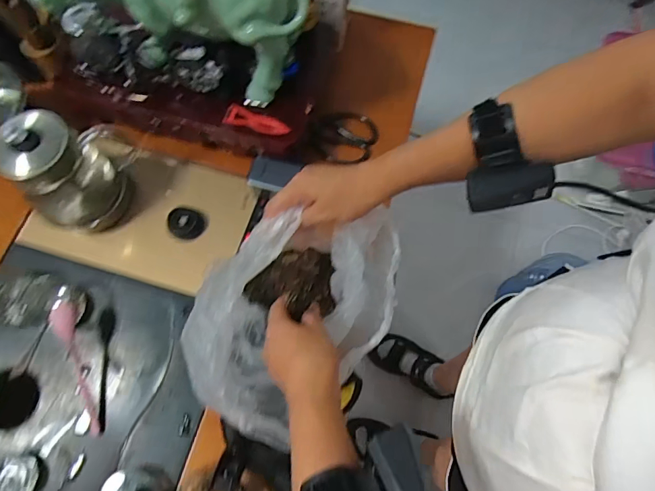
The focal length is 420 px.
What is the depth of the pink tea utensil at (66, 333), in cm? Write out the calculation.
Edges: (62, 299), (92, 434)
Real size ≈ 18.6 cm
Size in the image = √((92 − 62)² + (434 − 299)²) = 138 px
Distance = focal length × real size ÷ size in the image = 420 × 18.6 ÷ 138 = 56.6 cm
